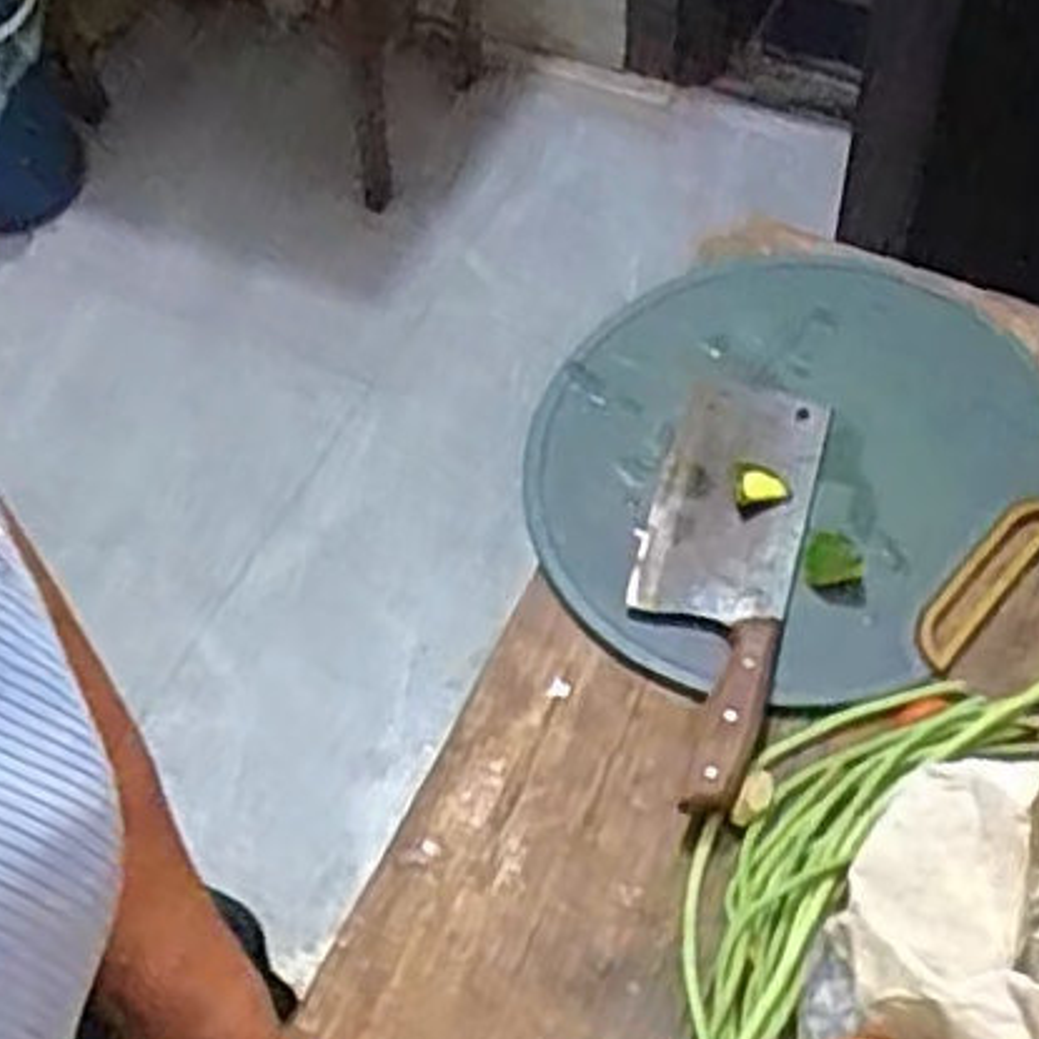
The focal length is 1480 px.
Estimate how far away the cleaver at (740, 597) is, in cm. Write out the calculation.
Edge pixels: (773, 388), (680, 808)
Real span: about 25.5 cm
Apparent span = sqrt((773 - 680)^2 + (808 - 388)^2) = 430 px
Depth = focal length * real span / apparent span = 1480 * 25.5 / 430 = 87.8 cm
